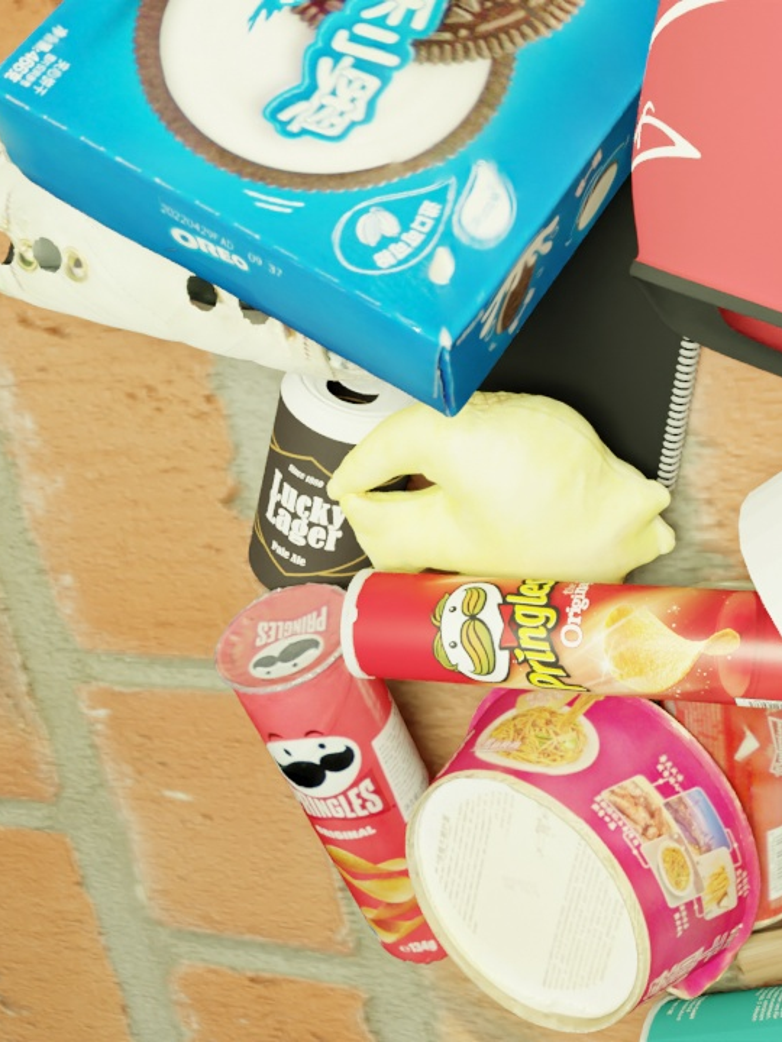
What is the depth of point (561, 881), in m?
0.61
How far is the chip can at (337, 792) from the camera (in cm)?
70.4
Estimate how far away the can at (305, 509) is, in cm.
66.8
